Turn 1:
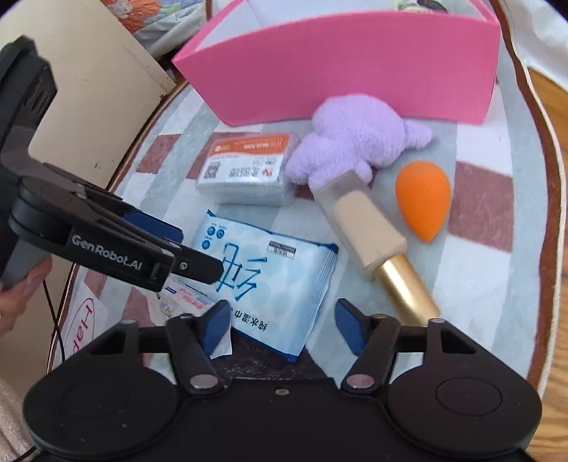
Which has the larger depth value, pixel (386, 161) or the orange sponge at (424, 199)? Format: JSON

{"estimate": "pixel (386, 161)"}

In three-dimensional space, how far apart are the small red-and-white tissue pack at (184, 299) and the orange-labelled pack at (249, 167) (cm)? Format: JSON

{"estimate_cm": 11.5}

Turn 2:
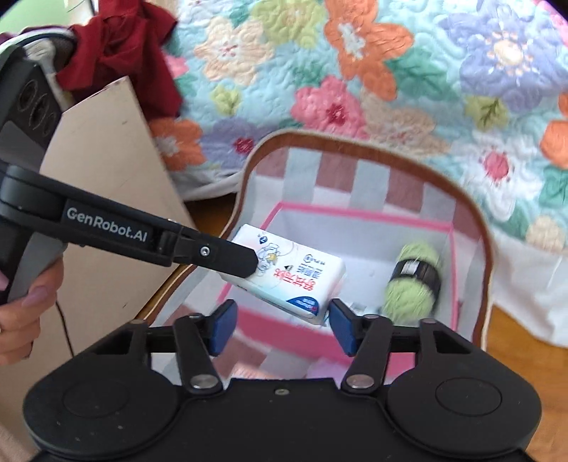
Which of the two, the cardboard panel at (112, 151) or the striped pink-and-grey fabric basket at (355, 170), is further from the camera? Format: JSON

{"estimate": "striped pink-and-grey fabric basket"}

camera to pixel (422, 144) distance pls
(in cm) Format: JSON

{"estimate_cm": 34.7}

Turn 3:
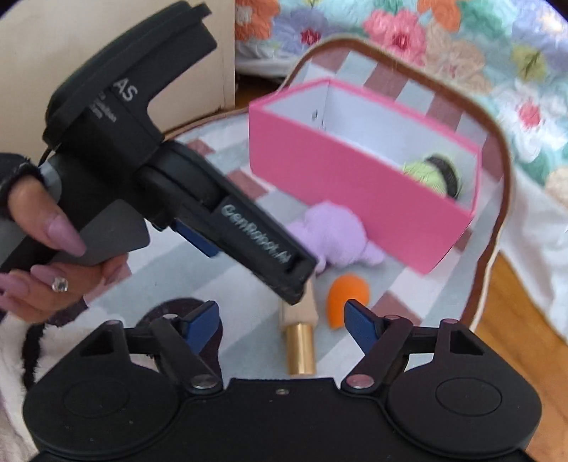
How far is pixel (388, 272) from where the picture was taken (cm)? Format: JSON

{"estimate_cm": 29.4}

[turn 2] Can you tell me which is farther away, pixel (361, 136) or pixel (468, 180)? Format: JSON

{"estimate": "pixel (361, 136)"}

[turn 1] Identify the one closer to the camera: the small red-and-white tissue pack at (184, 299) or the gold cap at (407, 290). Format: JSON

{"estimate": "gold cap"}

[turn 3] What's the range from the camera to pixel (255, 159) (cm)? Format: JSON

{"estimate_cm": 35.5}

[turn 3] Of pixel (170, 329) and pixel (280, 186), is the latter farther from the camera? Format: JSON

{"estimate": true}

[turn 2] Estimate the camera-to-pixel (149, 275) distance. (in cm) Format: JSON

{"estimate_cm": 48.1}

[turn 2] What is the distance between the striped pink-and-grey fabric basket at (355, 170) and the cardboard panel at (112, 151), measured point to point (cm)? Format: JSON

{"estimate_cm": 42.9}

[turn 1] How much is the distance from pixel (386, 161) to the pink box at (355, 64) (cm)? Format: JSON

{"estimate_cm": 8.4}

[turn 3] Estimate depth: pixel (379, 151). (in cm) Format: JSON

{"estimate_cm": 43.7}

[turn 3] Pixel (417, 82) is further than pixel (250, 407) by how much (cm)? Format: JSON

{"estimate_cm": 33.9}

